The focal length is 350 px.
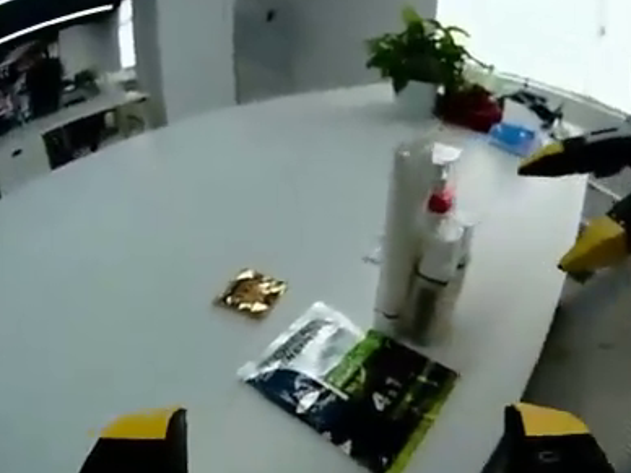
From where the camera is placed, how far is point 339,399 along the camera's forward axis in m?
0.25

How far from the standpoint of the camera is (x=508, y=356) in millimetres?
280

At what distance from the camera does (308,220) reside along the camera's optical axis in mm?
494

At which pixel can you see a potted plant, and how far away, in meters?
(423, 51), 0.950 meters

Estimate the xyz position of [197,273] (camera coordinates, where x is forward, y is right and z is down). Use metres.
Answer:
(0.396, -0.142, 0.043)

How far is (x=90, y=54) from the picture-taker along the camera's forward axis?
3.60 m

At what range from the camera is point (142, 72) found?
7.923 ft

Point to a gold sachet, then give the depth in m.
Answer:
(252, 293), 0.365 m

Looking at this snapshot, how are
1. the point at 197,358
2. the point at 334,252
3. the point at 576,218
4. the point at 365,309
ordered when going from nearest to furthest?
the point at 197,358, the point at 365,309, the point at 334,252, the point at 576,218

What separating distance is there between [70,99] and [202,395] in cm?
353.5

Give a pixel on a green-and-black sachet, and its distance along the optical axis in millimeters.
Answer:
[355,387], 262 millimeters

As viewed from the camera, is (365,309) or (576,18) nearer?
(365,309)

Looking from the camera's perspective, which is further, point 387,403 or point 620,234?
point 387,403

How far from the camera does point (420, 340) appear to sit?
294 millimetres

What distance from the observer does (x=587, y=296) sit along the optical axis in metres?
0.30

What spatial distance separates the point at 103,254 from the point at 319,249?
0.32 meters

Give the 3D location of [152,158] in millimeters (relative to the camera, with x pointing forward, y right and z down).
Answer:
(772, -404, -198)

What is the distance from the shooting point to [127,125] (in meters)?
2.52

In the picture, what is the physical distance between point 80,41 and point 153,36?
268.6 cm

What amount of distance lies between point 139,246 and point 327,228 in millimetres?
272
